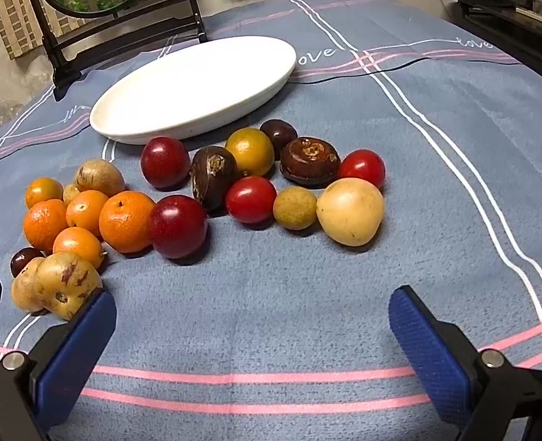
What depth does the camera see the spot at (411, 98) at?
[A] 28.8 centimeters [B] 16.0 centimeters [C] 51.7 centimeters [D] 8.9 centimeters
[A] 28.8 centimeters

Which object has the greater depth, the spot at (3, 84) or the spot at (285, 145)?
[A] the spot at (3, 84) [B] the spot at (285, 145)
[A] the spot at (3, 84)

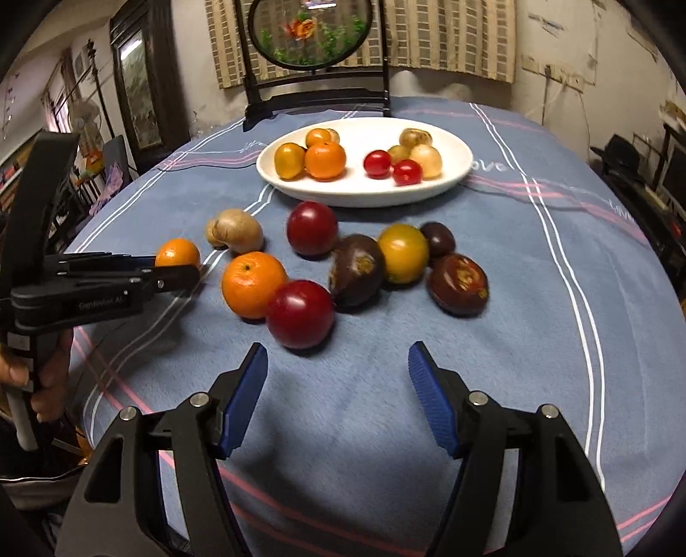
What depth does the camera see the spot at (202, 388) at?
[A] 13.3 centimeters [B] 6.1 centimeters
[A] 13.3 centimeters

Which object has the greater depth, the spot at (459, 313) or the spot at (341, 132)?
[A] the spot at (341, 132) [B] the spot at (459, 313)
[A] the spot at (341, 132)

